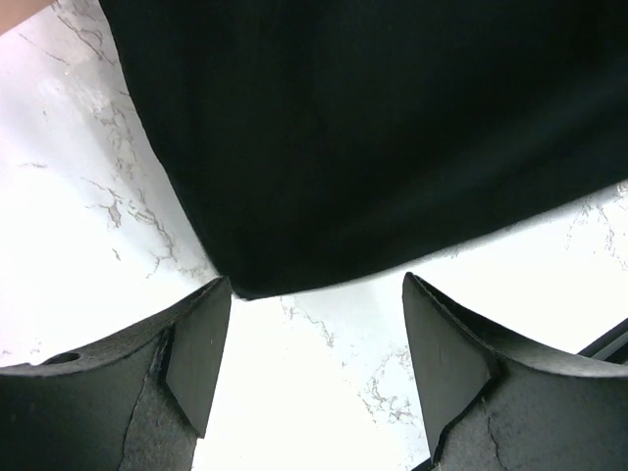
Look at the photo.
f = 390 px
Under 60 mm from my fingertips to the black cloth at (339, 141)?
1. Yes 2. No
2. No
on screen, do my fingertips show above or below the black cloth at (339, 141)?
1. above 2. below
2. below
